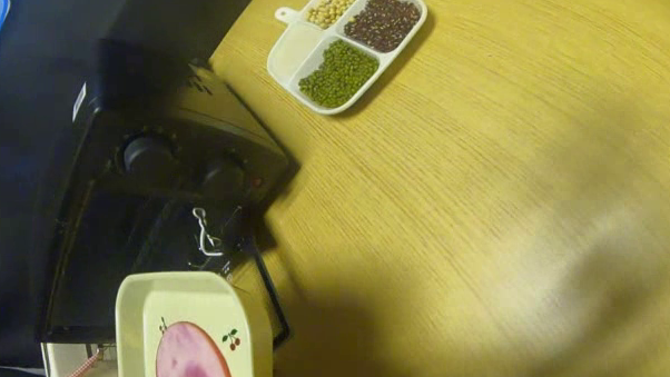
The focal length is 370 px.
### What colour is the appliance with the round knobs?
The appliance with the round knobs is black.

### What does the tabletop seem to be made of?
It seems to be made of wood, or something with a wood-grain finish.

### The wooden table at 540,234 is how far from the camera?
around 18.9 cm

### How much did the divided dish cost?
Can't tell from the photo.

